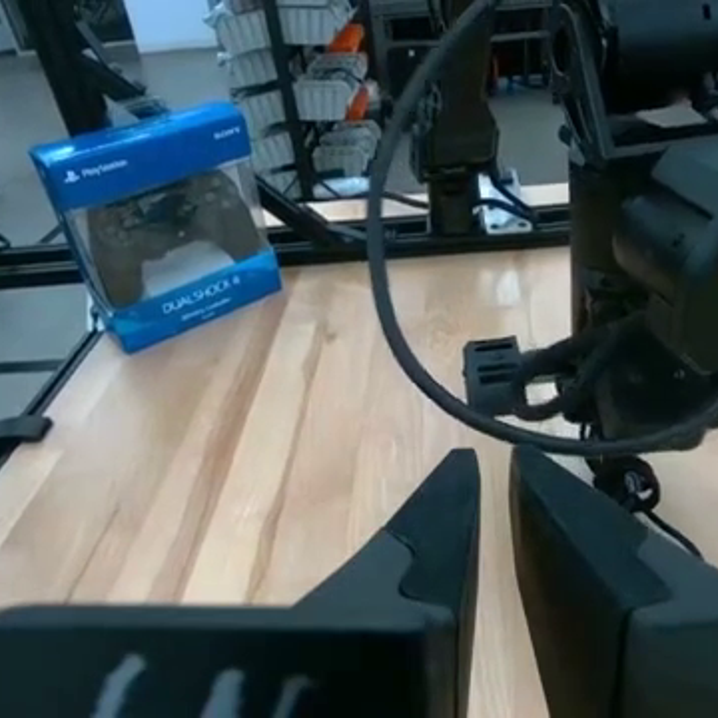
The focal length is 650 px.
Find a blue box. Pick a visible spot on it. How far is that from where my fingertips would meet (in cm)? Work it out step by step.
Where the fingertips would meet: pixel (488, 471), depth ≈ 10.9 cm
Blue box: pixel (148, 180), depth ≈ 54.2 cm
Ahead = object depth - fingertip depth = 54.2 - 10.9 = 43.3 cm
Right of the fingertips ≈ -24.5 cm
Down from the fingertips ≈ -17.2 cm
Distance = √(ahead² + right² + down²) = √(43.3² + (-24.5)² + (-17.2)²) = 52.6 cm
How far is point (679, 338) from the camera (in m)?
0.223
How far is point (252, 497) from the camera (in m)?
0.436
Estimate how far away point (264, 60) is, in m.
2.461
